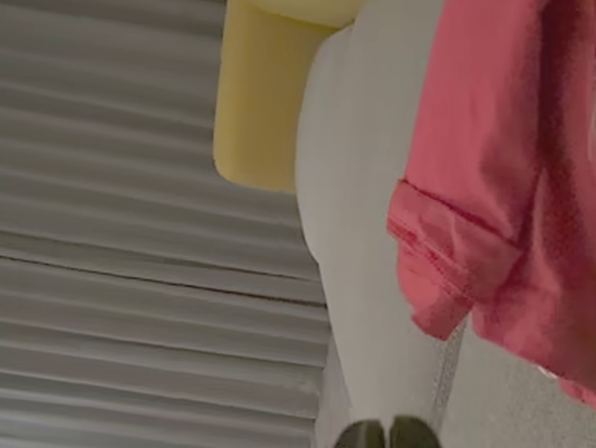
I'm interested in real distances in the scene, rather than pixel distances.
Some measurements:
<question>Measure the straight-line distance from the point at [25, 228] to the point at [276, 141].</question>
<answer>~1.54 meters.</answer>
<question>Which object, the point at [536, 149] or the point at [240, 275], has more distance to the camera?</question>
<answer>The point at [240, 275].</answer>
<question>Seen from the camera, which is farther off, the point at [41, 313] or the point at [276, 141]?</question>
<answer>The point at [41, 313].</answer>
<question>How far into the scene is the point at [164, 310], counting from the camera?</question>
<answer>~3.87 meters.</answer>
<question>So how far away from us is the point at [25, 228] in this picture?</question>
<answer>~3.79 meters.</answer>
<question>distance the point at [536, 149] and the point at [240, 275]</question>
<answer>~3.68 meters.</answer>
